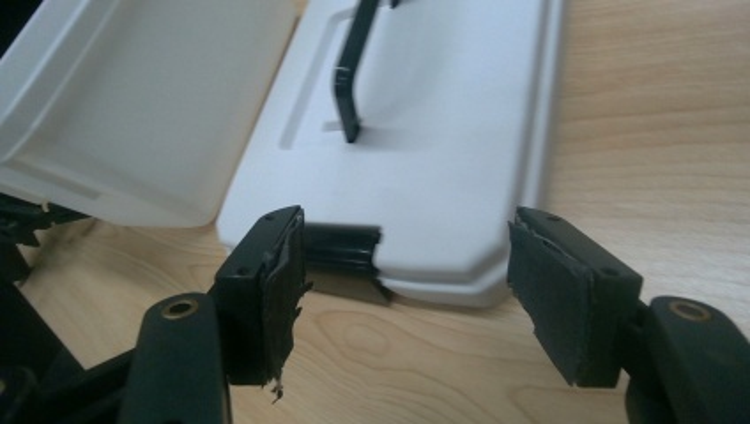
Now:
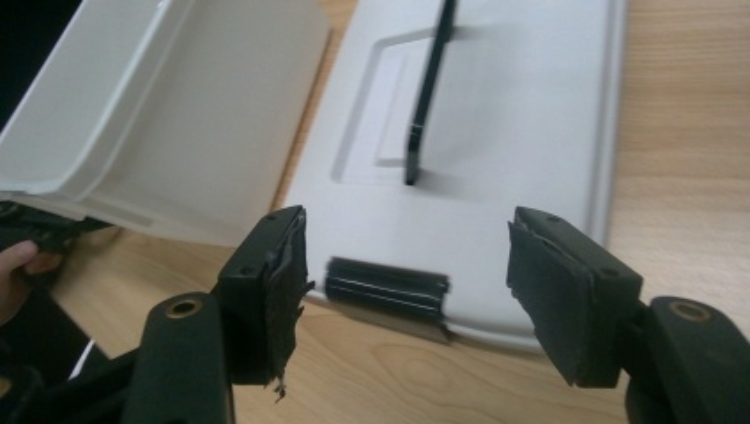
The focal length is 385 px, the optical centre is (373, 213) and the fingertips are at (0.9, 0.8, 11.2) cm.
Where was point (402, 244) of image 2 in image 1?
[339, 201]
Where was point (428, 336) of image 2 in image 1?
[368, 298]
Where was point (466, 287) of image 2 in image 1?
[397, 236]
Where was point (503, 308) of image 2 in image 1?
[438, 255]
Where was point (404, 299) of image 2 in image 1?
[336, 256]
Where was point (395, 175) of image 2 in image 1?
[338, 137]
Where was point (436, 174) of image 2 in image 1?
[374, 129]
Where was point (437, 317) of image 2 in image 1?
[369, 271]
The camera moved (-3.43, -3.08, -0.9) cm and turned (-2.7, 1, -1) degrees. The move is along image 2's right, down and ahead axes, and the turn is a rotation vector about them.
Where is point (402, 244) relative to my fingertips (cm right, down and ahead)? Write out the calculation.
Same point in image 1: (339, 201)
Lens distortion: small
Without the rotation = (339, 201) rotated by (2.7, -1, 1) degrees = (332, 182)
Disparity in x = 332 - 402 = -70 px
Pixels from centre = 332 - 373 = -41 px
Depth = (focal length · move right - pixels from centre · move ahead) / disparity = (385 · (-3.43) - (-41) · (-0.9)) / (-70) = (-1320.55 - 36.9) / (-70) = -1357.45 / (-70) = 19.4 cm
Right of the camera = (x - centre x) · depth / focal length = (402 - 373) · 19.4 / 385 = 1.5 cm
Down from the camera = (y - centre y) · depth / focal length = (244 - 213) · 19.4 / 385 = 1.6 cm
From the fingertips = (right, down, depth) - fingertips = (1.5, 1.6, 19.4) - (0.9, 0.8, 11.2) = (0.6, 0.8, 8.2) cm
Between the fingers? no
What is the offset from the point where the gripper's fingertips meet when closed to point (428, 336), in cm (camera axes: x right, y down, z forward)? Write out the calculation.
Same point in image 1: (368, 298)
Lens distortion: small
Without the rotation = (368, 298) rotated by (2.7, -1, 1) degrees = (360, 279)
Disparity in x = 360 - 428 = -68 px
Pixels from centre = 360 - 373 = -13 px
Depth = (focal length · move right - pixels from centre · move ahead) / disparity = (385 · (-3.43) - (-13) · (-0.9)) / (-68) = (-1320.55 - 11.7) / (-68) = -1332.25 / (-68) = 19.6 cm
Right of the camera = (x - centre x) · depth / focal length = (428 - 373) · 19.6 / 385 = 2.8 cm
Down from the camera = (y - centre y) · depth / focal length = (336 - 213) · 19.6 / 385 = 6.3 cm
From the fingertips = (right, down, depth) - fingertips = (2.8, 6.3, 19.6) - (0.9, 0.8, 11.2) = (1.9, 5.5, 8.4) cm
Between the fingers? no
